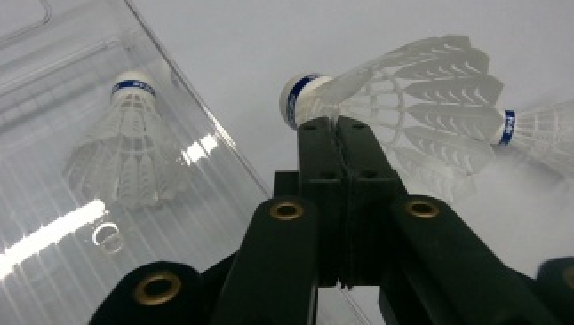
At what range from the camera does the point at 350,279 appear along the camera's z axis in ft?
0.293

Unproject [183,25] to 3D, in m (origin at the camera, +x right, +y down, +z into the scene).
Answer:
(-0.077, -0.103, 0.293)

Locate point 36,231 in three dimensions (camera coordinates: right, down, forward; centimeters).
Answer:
(-14.6, 4.0, 22.9)

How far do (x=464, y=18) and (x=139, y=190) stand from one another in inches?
11.68

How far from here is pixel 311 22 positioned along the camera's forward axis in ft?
1.010

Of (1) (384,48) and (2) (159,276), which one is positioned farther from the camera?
(1) (384,48)

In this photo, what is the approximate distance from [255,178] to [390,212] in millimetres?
182

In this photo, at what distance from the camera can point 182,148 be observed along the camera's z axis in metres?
0.256

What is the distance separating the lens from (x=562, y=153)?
0.815 feet

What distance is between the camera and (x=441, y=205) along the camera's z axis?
7.9cm

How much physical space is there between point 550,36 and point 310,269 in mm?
378

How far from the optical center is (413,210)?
7.8 centimetres

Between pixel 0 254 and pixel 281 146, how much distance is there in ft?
0.576

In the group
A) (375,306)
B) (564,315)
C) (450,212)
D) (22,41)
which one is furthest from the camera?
(22,41)

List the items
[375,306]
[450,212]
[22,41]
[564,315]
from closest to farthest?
[564,315], [450,212], [375,306], [22,41]

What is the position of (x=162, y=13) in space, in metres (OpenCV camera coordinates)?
(-0.094, -0.113, 0.295)

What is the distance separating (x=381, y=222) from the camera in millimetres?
83

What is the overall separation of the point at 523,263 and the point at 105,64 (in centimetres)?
31.8

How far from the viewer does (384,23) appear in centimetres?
31.6

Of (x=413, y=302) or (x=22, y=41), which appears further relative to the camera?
(x=22, y=41)

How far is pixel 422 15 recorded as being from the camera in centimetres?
32.4

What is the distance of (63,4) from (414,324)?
0.323 metres

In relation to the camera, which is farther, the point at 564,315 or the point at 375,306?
the point at 375,306
